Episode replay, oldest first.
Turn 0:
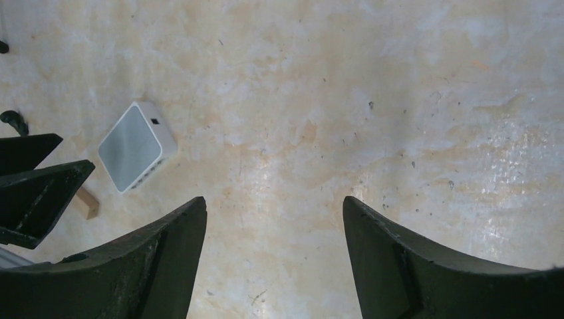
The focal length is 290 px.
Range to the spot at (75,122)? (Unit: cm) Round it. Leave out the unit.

41

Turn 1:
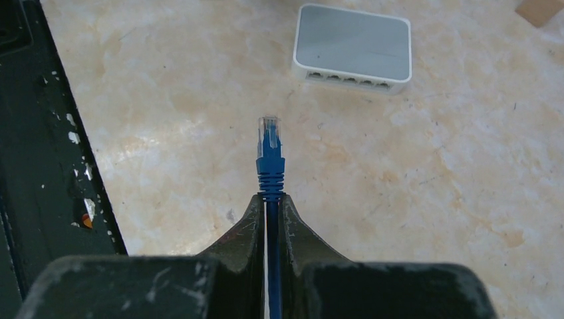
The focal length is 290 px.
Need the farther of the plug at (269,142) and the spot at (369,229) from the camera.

spot at (369,229)

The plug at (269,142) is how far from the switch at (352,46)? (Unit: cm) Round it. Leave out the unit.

16

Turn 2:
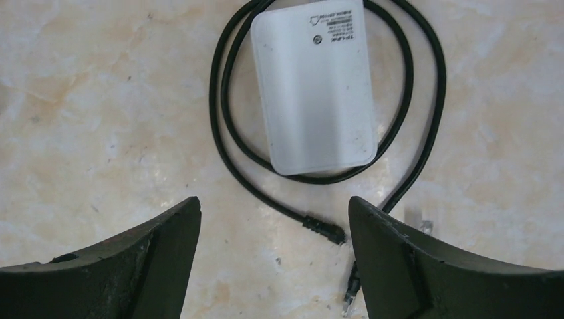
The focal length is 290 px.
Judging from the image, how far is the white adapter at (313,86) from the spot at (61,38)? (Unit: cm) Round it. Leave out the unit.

19

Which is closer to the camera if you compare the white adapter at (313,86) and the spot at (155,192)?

white adapter at (313,86)

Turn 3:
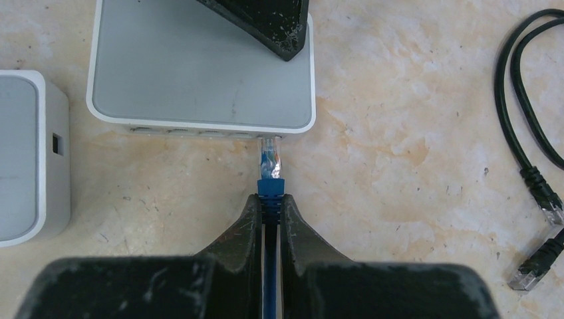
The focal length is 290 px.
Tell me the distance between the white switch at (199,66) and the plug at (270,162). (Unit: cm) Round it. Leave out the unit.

6

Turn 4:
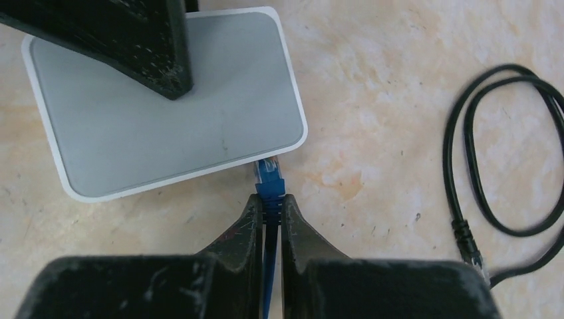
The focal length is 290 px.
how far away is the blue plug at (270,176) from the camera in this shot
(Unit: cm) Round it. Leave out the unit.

14

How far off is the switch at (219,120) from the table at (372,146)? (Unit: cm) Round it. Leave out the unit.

10

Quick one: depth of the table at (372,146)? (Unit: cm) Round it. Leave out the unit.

18

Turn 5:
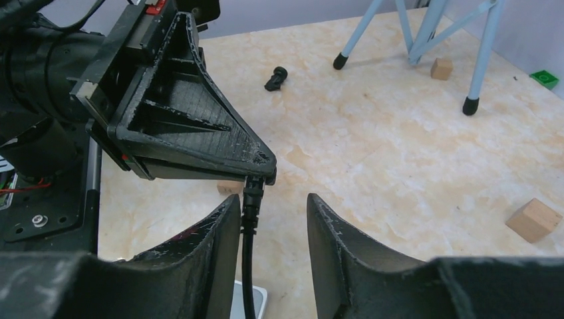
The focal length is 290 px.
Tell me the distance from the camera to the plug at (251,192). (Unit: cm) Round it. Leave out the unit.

16

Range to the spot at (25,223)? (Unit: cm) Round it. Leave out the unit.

30

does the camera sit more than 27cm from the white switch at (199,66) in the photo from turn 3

no

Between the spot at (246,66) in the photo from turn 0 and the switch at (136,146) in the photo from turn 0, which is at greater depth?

switch at (136,146) in the photo from turn 0

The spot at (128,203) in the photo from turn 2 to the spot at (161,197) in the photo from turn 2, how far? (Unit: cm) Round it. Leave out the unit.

3

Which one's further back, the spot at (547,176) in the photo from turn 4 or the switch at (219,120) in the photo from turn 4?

spot at (547,176) in the photo from turn 4

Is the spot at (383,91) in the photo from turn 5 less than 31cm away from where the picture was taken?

no

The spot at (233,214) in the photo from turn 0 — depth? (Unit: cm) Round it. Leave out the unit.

31

